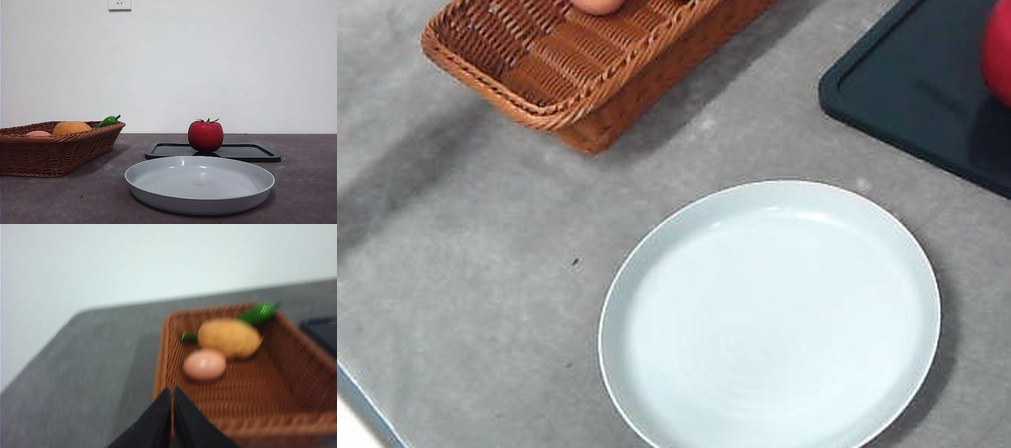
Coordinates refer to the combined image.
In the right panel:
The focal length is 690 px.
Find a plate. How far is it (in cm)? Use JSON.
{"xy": [770, 325], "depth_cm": 38.7}
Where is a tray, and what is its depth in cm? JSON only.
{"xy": [949, 109], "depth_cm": 43.0}
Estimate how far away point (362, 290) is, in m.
0.494
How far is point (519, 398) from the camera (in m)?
0.412
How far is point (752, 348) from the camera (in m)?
0.382
